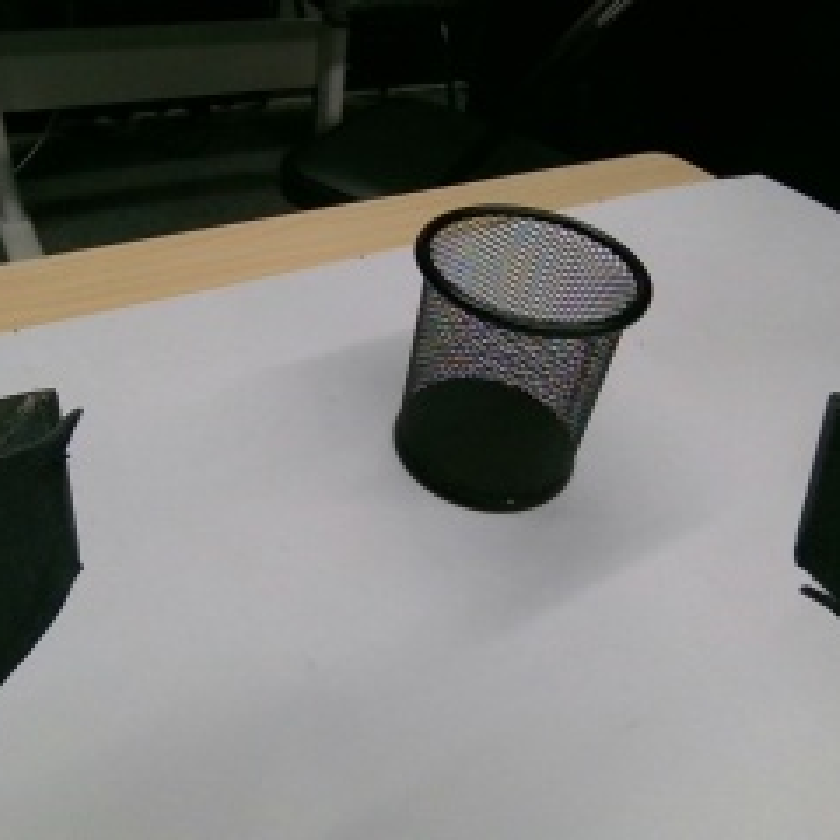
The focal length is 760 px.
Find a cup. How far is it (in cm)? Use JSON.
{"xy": [519, 362], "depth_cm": 27.0}
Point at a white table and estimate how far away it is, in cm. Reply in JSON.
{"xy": [260, 684], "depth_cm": 25.3}
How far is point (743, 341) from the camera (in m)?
0.44
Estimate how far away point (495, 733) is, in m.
0.25
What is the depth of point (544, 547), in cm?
31.2
